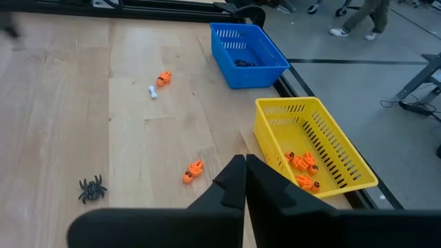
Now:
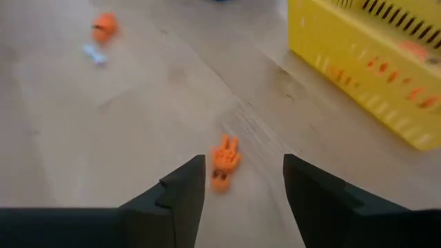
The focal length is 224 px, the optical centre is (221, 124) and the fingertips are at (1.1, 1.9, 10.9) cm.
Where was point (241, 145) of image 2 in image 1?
[204, 167]
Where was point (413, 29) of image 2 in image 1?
[320, 151]
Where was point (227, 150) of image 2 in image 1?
[196, 166]
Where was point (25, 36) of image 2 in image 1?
[120, 66]
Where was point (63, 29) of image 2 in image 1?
[141, 70]
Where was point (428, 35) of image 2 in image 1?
[324, 158]
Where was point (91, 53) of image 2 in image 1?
[152, 90]
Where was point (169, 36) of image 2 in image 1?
[195, 98]
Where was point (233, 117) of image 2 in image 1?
[207, 153]
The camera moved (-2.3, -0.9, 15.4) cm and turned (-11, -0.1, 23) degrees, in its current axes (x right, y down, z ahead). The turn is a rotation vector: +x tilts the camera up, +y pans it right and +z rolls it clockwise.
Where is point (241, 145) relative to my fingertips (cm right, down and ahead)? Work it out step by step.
In image 1: (204, 167)
Lens distortion: small
Without the rotation = (204, 167) rotated by (11, 0.1, -23) degrees = (214, 128)
Disparity in x = 214 - 241 = -27 px
Pixels from centre = 214 - 221 = -7 px
Depth = (focal length * move right - pixels from centre * move ahead) / disparity = (224 * (-2.3) - (-7) * 15.4) / (-27) = (-515.2 - (-107.8)) / (-27) = -407.4 / (-27) = 15.1 cm
Right of the camera = (x - centre x) * depth / focal length = (241 - 221) * 15.1 / 224 = 1.3 cm
Down from the camera = (y - centre y) * depth / focal length = (145 - 124) * 15.1 / 224 = 1.4 cm
From the fingertips = (right, down, depth) - fingertips = (1.3, 1.4, 15.1) - (1.1, 1.9, 10.9) = (0.2, -0.5, 4.2) cm
Between the fingers? no
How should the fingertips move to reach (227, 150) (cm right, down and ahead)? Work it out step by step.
In image 1: (196, 166)
Lens distortion: small
Without the rotation = (196, 166) rotated by (11, 0.1, -23) degrees = (206, 130)
Disparity in x = 206 - 227 = -21 px
Pixels from centre = 206 - 221 = -15 px
Depth = (focal length * move right - pixels from centre * move ahead) / disparity = (224 * (-2.3) - (-15) * 15.4) / (-21) = (-515.2 - (-231)) / (-21) = -284.2 / (-21) = 13.5 cm
Right of the camera = (x - centre x) * depth / focal length = (227 - 221) * 13.5 / 224 = 0.4 cm
Down from the camera = (y - centre y) * depth / focal length = (150 - 124) * 13.5 / 224 = 1.6 cm
From the fingertips = (right, down, depth) - fingertips = (0.4, 1.6, 13.5) - (1.1, 1.9, 10.9) = (-0.7, -0.3, 2.6) cm
Between the fingers? no
